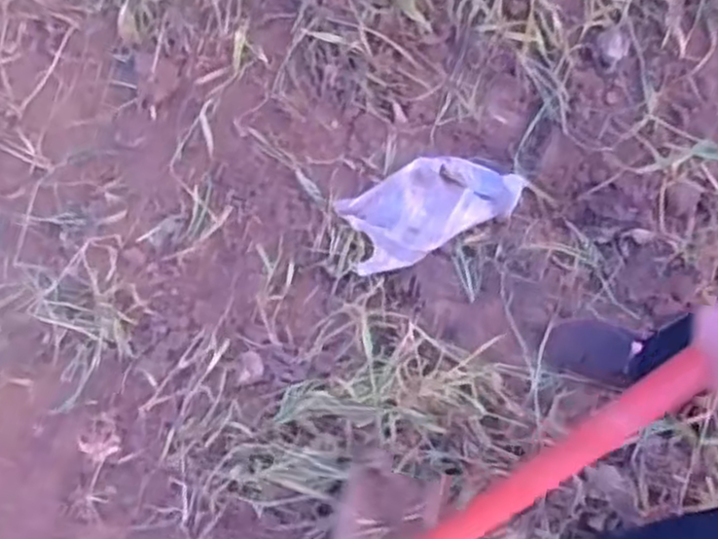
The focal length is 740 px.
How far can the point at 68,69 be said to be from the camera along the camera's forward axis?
133.9 cm

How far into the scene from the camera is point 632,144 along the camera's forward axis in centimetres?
129.2

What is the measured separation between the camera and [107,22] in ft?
4.414

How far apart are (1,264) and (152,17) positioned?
505 millimetres

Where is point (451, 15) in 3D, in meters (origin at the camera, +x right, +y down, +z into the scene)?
(0.166, -0.456, 1.325)

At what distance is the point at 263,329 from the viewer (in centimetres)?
123.6

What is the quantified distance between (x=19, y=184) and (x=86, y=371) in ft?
1.148

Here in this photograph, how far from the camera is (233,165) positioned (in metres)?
1.315

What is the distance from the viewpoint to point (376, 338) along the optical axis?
1227mm

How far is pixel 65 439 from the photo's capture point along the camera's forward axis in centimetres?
120.7

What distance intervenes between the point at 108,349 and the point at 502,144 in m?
0.779

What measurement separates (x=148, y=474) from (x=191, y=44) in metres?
0.744

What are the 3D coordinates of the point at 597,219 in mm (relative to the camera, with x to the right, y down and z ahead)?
(415, -87, 1286)

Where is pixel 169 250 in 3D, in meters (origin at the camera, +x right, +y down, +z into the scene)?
(-0.328, -0.033, 1.281)

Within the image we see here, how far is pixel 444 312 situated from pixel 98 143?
2.239 feet

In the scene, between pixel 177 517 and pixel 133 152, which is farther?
pixel 133 152

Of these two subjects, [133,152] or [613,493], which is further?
[133,152]

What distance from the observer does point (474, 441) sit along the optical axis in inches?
45.46

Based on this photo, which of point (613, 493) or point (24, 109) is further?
point (24, 109)

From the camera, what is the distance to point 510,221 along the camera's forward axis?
1.295m

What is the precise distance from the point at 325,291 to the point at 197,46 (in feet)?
1.637
